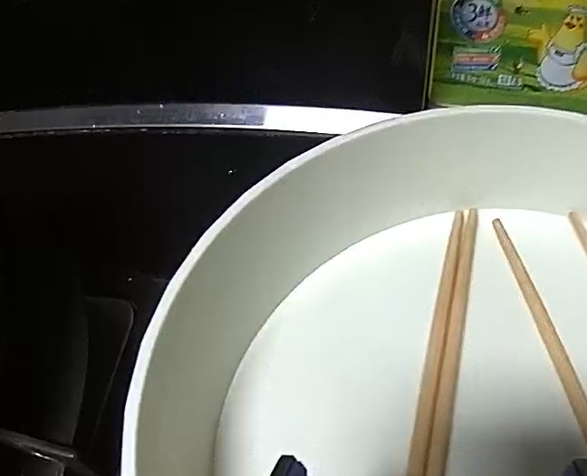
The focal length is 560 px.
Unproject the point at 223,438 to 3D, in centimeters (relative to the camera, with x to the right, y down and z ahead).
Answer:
(-2.9, 7.5, 20.3)

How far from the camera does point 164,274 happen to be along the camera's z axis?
29.2cm

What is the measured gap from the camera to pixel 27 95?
0.406m

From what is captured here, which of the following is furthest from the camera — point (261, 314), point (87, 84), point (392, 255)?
point (87, 84)

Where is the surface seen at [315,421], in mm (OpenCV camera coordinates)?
(7, 69, 204)

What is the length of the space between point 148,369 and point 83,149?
0.268 m

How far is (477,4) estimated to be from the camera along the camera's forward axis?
1.053ft

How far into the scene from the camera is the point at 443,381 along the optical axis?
0.676 ft

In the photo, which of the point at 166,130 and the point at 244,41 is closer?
the point at 244,41

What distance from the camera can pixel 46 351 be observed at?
212mm

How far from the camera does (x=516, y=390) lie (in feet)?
0.660

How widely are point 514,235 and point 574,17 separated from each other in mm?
173

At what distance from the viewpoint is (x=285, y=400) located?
0.692ft

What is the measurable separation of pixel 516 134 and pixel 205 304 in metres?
0.154

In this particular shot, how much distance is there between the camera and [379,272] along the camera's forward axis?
0.806 ft

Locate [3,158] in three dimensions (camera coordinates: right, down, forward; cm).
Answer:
(-23.3, -6.9, 39.6)

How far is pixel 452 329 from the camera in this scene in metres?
0.221

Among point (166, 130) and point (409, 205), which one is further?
point (166, 130)

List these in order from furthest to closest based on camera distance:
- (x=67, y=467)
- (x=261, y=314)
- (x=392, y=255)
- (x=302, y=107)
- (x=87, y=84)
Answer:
(x=87, y=84)
(x=302, y=107)
(x=392, y=255)
(x=261, y=314)
(x=67, y=467)

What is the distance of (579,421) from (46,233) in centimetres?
31.5

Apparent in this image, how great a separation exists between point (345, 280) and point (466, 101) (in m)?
0.187

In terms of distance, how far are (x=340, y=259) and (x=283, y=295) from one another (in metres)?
0.032

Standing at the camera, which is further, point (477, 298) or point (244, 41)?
point (244, 41)
